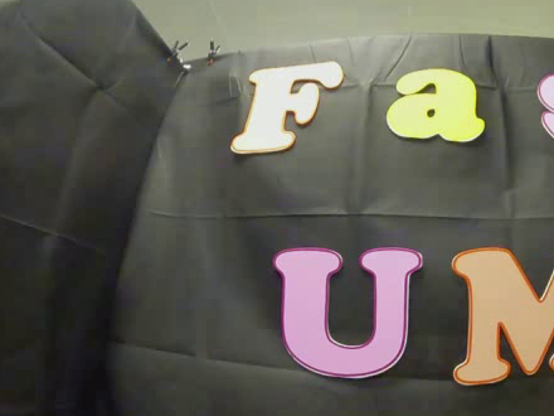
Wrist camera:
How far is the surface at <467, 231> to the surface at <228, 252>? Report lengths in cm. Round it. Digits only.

52

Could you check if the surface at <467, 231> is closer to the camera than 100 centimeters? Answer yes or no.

yes

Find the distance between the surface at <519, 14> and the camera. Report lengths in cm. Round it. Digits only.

181

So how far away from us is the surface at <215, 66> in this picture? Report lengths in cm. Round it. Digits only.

126

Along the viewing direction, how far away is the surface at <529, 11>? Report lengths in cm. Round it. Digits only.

177

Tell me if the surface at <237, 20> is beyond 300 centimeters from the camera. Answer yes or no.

no

